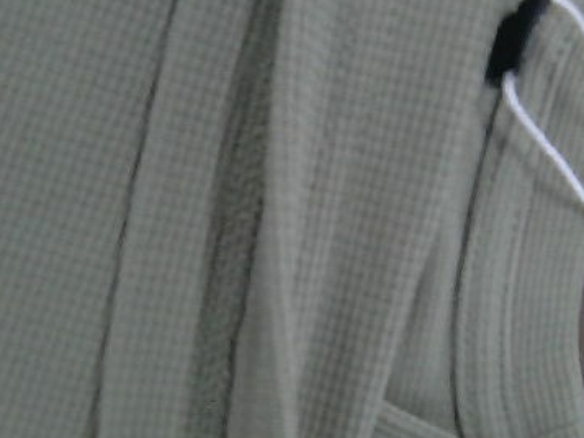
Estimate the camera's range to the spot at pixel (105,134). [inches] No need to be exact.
Its depth is about 5 in.
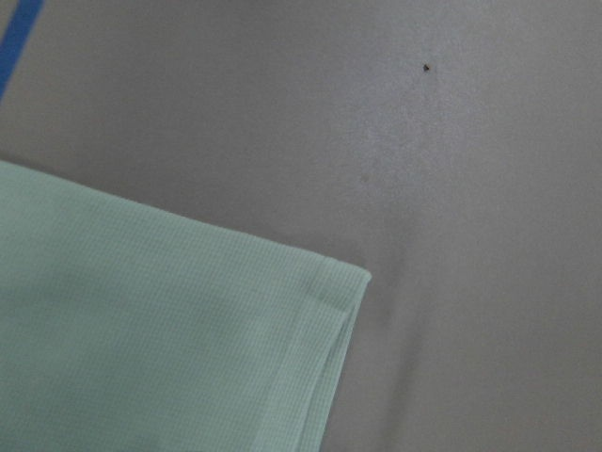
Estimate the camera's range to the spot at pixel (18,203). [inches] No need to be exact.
Its depth is about 7 in.
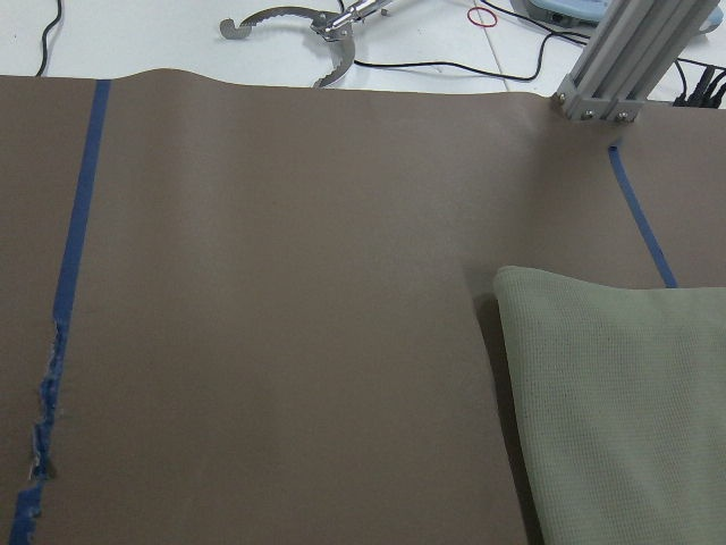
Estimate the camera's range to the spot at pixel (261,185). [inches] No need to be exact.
Its depth is about 14 in.
